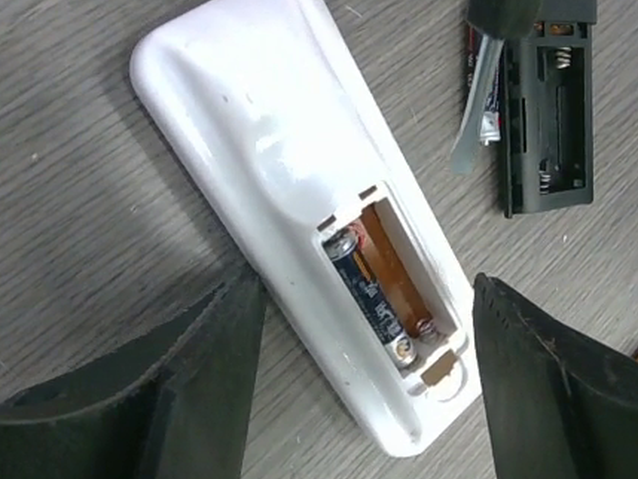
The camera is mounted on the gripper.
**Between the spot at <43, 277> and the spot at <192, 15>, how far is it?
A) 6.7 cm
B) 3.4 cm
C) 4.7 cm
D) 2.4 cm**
A) 6.7 cm

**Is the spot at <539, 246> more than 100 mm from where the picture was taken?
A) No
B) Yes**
B) Yes

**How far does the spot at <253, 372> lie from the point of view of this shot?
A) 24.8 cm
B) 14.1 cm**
B) 14.1 cm

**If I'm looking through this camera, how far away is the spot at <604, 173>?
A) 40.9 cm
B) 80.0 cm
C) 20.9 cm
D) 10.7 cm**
C) 20.9 cm

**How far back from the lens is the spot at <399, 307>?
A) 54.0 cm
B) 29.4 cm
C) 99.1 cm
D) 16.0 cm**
D) 16.0 cm

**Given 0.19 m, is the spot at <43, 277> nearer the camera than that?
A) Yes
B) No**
A) Yes

